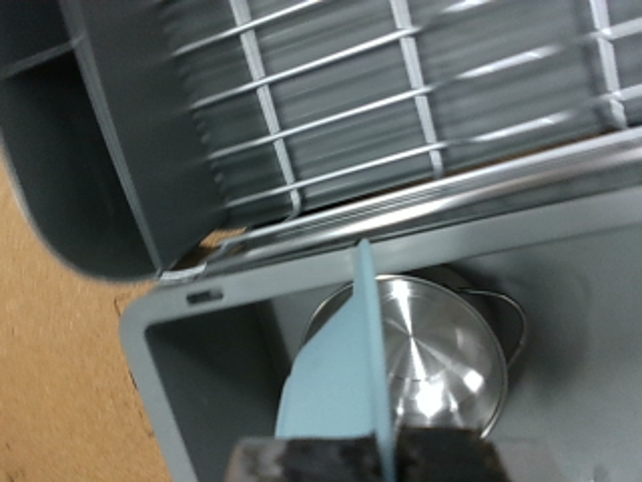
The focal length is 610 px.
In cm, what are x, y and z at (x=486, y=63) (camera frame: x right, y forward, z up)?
(8.3, 33.1, 9.5)

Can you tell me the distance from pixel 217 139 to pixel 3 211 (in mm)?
241

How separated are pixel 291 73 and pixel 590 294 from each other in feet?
0.72

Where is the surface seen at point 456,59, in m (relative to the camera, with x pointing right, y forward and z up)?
(0.068, 0.334, 0.098)

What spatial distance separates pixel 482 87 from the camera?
334 mm

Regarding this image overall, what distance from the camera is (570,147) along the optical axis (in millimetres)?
283

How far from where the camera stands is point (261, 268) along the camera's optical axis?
29.4cm

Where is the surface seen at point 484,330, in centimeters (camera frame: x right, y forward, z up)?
(8.5, 34.2, -5.0)

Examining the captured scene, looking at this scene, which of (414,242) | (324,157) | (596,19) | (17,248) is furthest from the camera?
(17,248)

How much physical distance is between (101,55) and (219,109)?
10.5 cm

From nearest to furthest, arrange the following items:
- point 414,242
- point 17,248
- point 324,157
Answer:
point 414,242 < point 324,157 < point 17,248

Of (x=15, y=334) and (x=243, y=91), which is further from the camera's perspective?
(x=15, y=334)

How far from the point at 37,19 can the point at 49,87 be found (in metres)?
0.04

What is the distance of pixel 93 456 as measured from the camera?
559mm

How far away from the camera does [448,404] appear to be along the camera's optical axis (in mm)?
403

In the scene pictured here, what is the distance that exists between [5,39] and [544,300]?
0.32 metres

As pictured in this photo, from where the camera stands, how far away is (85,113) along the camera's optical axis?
1.075ft

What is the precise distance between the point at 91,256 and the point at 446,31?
0.22 metres

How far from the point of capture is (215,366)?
0.38 m

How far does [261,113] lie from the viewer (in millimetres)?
362

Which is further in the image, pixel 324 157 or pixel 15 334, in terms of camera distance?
pixel 15 334

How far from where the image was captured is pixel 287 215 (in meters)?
0.37

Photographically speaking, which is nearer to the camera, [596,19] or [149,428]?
[596,19]
